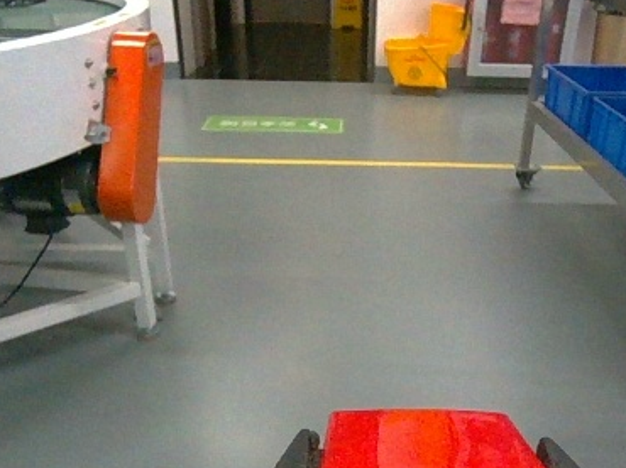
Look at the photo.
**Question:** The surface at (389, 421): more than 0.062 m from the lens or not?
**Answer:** yes

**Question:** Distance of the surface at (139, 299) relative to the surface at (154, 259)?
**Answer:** approximately 0.20 m

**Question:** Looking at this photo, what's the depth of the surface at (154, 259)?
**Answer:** approximately 2.10 m

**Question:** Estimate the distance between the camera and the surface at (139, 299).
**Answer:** approximately 1.93 m

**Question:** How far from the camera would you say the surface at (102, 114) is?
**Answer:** approximately 1.63 m

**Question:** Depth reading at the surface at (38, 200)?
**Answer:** approximately 1.65 m

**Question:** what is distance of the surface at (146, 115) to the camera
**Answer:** approximately 1.66 m

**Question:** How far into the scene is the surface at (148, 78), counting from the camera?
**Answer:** approximately 1.65 m

